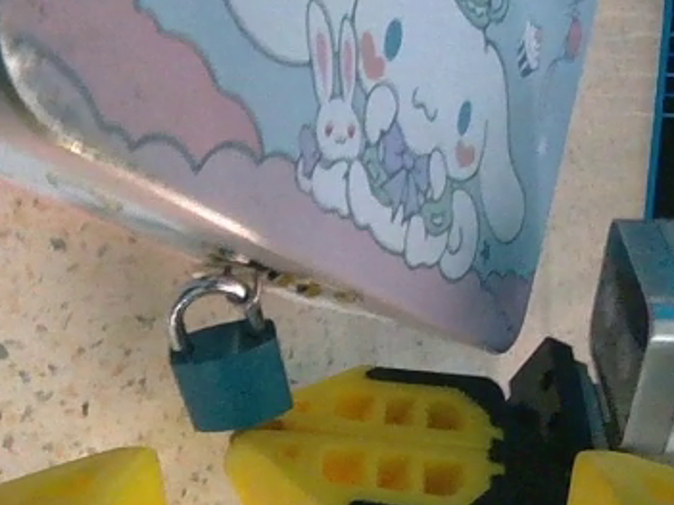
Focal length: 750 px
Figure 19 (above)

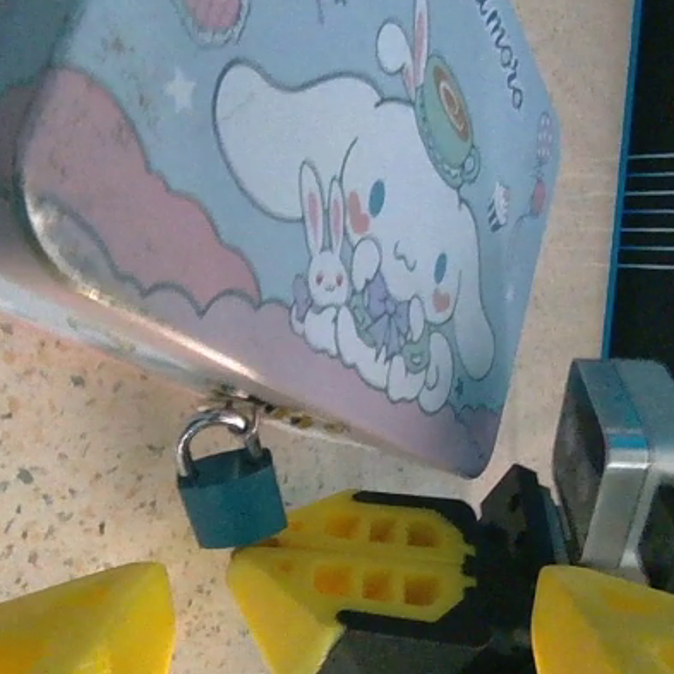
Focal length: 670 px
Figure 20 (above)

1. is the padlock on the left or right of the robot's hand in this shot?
left
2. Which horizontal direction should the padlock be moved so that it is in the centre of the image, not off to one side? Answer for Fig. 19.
right
